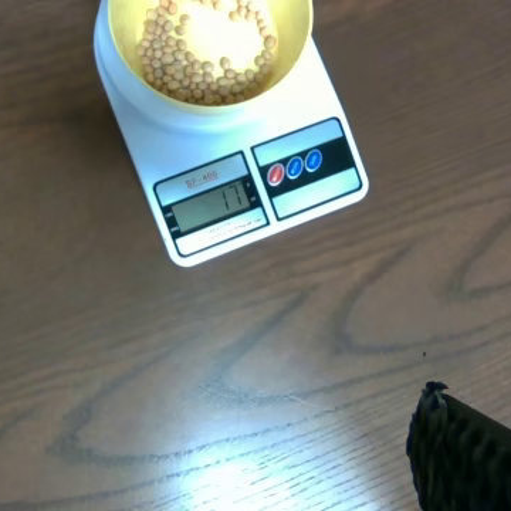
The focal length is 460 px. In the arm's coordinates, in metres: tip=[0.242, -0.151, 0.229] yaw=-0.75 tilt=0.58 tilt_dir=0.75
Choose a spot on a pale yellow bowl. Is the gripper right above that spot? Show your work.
Pale yellow bowl: pixel (234, 41)
Spot straight below the gripper: (184, 342)
Offset right in the image ≈ 0.029 m
Offset up in the image ≈ 0.201 m
Image right, in the arm's axes = (cos(yaw), sin(yaw)) = (cos(-0.75), sin(-0.75)) = (0.732, -0.682)
Image up, in the arm's axes = (-sin(yaw), cos(yaw)) = (0.682, 0.732)
Move = offset right * image right + offset up * image up = 0.029 * (0.732, -0.682) + 0.201 * (0.682, 0.732) = (0.158, 0.127) m
Target = tip + move = (0.242, -0.151) + (0.158, 0.127) = (0.400, -0.024) m
Distance to move = sqrt(0.158^2 + 0.127^2) = 0.203 m
Lined up (within 0.02 m)? 0.203 >= 0.02, so no
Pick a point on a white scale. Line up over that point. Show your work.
White scale: pixel (247, 171)
Spot straight below the gripper: (184, 342)
Offset right in the image ≈ 0.042 m
Offset up in the image ≈ 0.120 m
Image right, in the arm's axes = (cos(yaw), sin(yaw)) = (cos(-0.75), sin(-0.75)) = (0.732, -0.682)
Image up, in the arm's axes = (-sin(yaw), cos(yaw)) = (0.682, 0.732)
Move = offset right * image right + offset up * image up = 0.042 * (0.732, -0.682) + 0.120 * (0.682, 0.732) = (0.113, 0.059) m
Target = tip + move = (0.242, -0.151) + (0.113, 0.059) = (0.355, -0.092) m
Distance to move = sqrt(0.113^2 + 0.059^2) = 0.127 m
Lined up already (within 0.02 m)? 0.127 >= 0.02, so no
